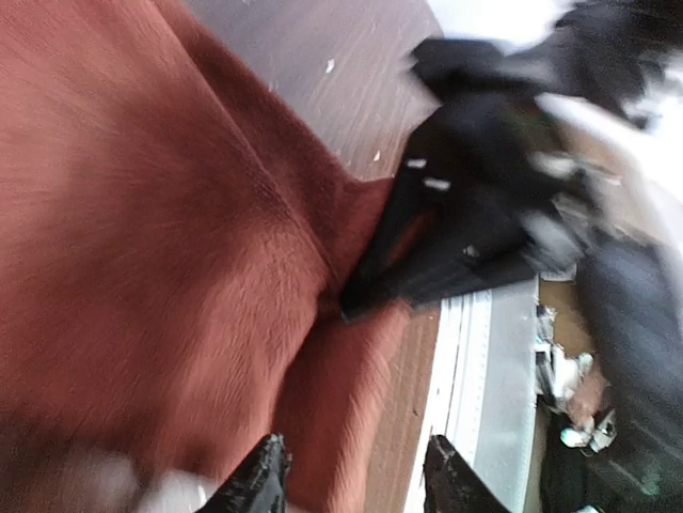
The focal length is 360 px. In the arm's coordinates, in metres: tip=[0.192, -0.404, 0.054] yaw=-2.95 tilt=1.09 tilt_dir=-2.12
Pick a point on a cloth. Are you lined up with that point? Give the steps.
Cloth: pixel (184, 232)
Going straight down, the gripper lands at: (255, 432)
Offset right in the picture ≈ -0.037 m
Offset up in the picture ≈ 0.064 m
Picture right, in the arm's axes = (cos(yaw), sin(yaw)) = (cos(-2.95), sin(-2.95)) = (-0.982, -0.190)
Picture up, in the arm's axes = (-sin(yaw), cos(yaw)) = (0.190, -0.982)
Move = offset right × picture right + offset up × picture up = -0.037 × (-0.982, -0.190) + 0.064 × (0.190, -0.982) = (0.048, -0.056) m
Target = tip + move = (0.192, -0.404) + (0.048, -0.056) = (0.240, -0.460) m
Distance to move = √(0.048² + (-0.056)²) = 0.074 m
Lined up (within 0.02 m)? 0.074 ≥ 0.02, so no
